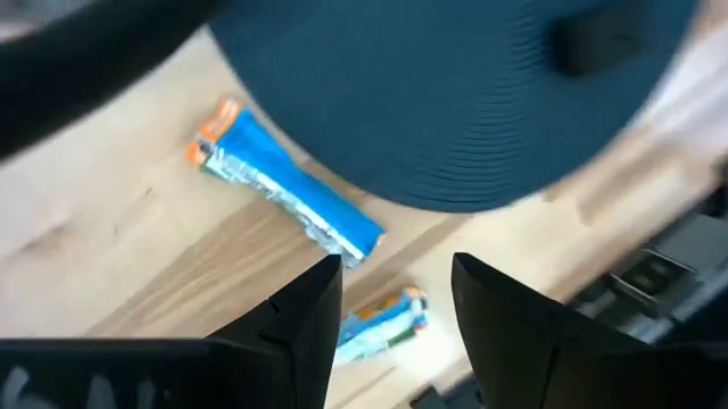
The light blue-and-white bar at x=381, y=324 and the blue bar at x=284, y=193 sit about 12 cm from each other.
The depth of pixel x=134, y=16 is 18 cm.
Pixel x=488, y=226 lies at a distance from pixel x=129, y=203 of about 24 cm.
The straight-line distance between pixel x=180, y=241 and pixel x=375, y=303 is 14 cm.
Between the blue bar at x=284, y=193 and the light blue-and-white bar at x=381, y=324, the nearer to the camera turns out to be the blue bar.
